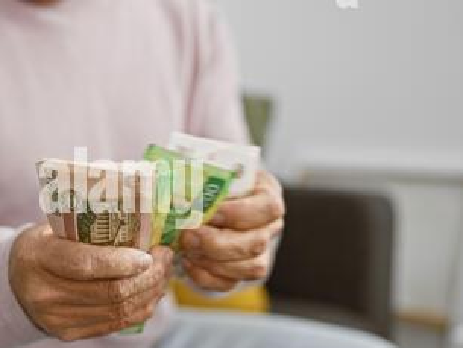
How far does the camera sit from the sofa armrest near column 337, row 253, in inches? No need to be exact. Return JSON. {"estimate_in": 55}
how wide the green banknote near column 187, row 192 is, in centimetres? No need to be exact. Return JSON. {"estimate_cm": 5}
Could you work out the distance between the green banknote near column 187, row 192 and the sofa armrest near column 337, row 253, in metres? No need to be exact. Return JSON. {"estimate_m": 0.65}
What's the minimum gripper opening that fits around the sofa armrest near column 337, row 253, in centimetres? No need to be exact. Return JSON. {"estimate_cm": 17}
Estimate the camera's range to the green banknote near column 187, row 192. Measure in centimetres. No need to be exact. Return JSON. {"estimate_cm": 77}
